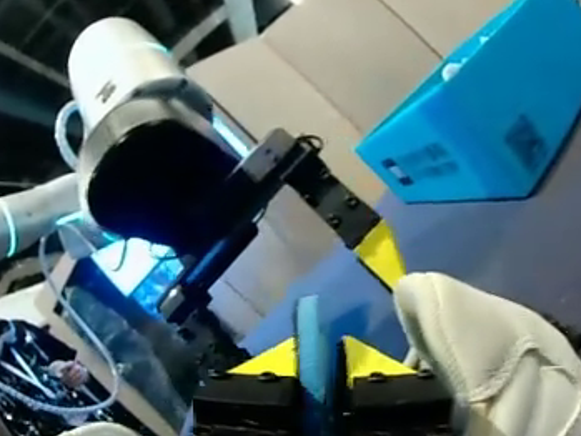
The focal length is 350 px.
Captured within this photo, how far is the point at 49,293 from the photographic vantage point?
7.629 ft

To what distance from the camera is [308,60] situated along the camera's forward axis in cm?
224.0

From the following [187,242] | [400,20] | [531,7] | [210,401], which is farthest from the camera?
[400,20]

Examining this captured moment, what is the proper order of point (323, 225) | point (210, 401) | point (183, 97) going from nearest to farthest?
point (210, 401), point (183, 97), point (323, 225)

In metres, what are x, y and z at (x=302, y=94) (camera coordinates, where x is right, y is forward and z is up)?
(0.067, 2.178, 0.804)

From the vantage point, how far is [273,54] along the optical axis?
2212 mm

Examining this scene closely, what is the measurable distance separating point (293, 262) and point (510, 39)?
1.766 metres

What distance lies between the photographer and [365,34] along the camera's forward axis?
2.167 meters

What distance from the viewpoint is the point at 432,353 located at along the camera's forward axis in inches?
3.49

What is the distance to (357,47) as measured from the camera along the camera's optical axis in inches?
86.30

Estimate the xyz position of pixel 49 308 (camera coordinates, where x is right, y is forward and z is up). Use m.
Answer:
(-1.966, 2.278, -0.733)

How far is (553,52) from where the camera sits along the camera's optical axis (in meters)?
0.279

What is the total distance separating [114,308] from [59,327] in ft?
2.100

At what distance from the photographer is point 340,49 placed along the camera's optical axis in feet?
7.232

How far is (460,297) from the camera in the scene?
88 mm

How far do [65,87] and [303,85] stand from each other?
366.9cm

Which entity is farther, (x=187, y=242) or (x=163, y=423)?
(x=163, y=423)

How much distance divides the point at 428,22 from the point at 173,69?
8.084 ft

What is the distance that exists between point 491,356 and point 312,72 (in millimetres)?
2408

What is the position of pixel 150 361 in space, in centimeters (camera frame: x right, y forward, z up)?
(-100.0, 218.7, -100.8)

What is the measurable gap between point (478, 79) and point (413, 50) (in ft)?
7.386

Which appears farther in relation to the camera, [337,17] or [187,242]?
[337,17]
